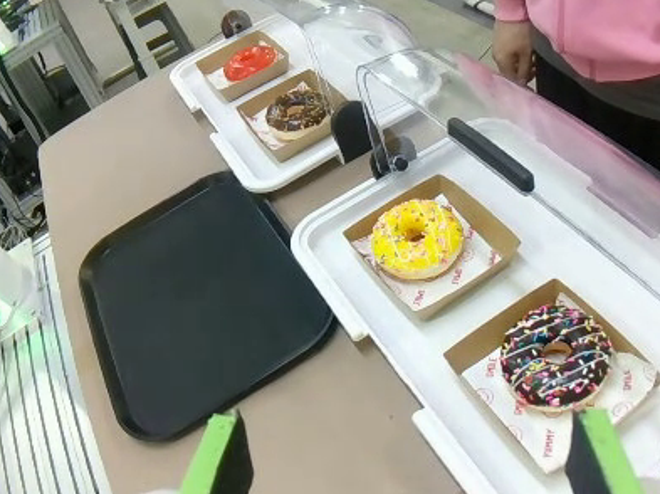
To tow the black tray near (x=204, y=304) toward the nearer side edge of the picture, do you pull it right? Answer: No
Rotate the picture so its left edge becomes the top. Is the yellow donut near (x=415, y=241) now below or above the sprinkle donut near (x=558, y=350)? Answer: Above
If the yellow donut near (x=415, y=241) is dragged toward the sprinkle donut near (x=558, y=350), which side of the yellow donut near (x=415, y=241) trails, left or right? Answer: Left
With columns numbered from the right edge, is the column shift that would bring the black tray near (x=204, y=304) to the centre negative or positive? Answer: Negative
